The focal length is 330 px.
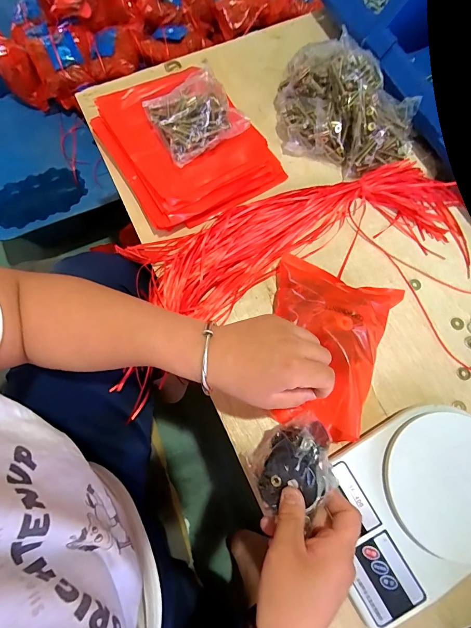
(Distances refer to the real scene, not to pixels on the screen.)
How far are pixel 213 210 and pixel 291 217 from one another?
0.105 metres

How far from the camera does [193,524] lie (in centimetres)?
70.3

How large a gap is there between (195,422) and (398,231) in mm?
611

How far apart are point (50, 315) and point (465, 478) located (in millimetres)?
429

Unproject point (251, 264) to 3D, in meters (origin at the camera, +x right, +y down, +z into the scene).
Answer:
(0.021, -0.064, 0.425)

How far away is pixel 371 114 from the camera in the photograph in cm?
43.5

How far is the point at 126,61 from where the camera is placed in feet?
2.492

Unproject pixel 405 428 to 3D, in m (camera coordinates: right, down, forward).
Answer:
(0.181, 0.122, 0.349)

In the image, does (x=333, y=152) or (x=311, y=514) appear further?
(x=333, y=152)

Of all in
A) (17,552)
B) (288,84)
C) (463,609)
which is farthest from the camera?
(288,84)

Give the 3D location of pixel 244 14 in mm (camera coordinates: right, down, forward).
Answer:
(21, -741, 810)

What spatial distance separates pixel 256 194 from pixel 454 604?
0.518 m

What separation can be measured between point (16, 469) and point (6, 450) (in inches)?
0.60

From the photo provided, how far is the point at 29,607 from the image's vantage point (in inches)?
7.24

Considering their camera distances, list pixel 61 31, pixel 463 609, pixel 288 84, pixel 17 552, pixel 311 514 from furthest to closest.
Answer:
pixel 61 31, pixel 288 84, pixel 463 609, pixel 311 514, pixel 17 552

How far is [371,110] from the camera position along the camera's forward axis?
17.25 inches

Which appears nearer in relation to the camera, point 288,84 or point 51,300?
point 51,300

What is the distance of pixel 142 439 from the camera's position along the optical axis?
46.4 cm

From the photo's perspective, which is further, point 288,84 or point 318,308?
point 288,84

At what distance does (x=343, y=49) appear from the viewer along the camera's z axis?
449 mm

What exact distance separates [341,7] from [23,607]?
0.807m

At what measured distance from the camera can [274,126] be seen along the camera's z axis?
49.9 cm

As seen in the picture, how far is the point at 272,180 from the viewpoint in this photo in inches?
18.12
